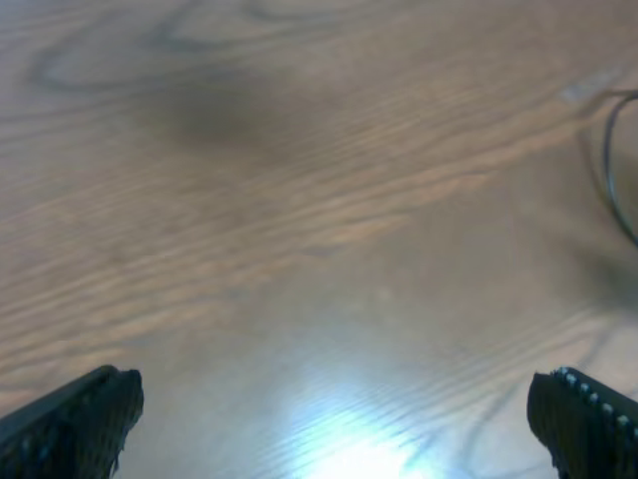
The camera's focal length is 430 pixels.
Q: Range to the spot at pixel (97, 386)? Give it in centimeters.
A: 8.9 cm
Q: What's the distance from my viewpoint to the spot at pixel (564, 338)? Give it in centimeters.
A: 39.2 cm
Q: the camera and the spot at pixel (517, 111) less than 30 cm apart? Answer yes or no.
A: no
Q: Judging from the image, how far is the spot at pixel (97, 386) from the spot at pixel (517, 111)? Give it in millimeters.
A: 447 mm
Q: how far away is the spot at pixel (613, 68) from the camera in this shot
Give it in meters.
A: 0.445 m
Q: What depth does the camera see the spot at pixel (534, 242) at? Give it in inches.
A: 15.9 in
